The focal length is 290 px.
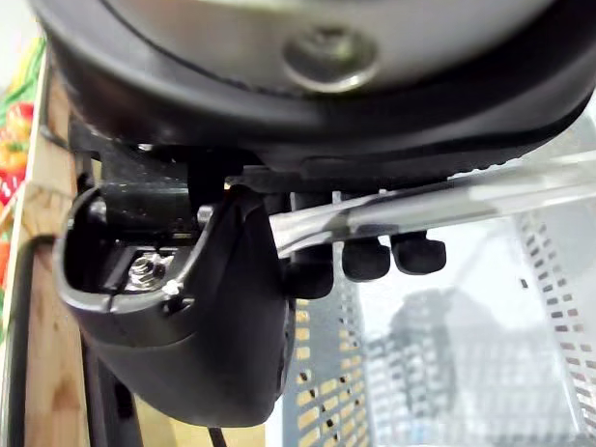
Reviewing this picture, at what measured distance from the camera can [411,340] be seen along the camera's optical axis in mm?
329

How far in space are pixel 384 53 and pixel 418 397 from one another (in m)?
0.367

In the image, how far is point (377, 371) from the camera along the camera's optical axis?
1.084ft

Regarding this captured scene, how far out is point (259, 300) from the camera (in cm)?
7.5

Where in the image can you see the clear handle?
(472, 194)

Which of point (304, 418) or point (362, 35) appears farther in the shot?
point (304, 418)

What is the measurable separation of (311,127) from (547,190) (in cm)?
9.3

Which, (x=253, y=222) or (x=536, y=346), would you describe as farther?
(x=536, y=346)

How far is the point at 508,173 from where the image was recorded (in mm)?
92

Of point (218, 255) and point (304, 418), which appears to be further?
point (304, 418)

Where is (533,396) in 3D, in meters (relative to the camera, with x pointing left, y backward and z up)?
(-0.232, -0.275, -0.170)

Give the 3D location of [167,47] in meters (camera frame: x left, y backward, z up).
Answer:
(0.020, -0.045, 0.026)

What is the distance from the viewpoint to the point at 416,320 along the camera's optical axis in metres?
0.331

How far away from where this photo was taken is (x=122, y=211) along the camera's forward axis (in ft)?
0.203

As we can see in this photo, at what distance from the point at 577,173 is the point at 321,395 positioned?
8.88 inches

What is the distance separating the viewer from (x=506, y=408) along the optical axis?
11.11 inches

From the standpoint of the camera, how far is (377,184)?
89 millimetres

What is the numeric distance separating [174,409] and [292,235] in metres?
0.059
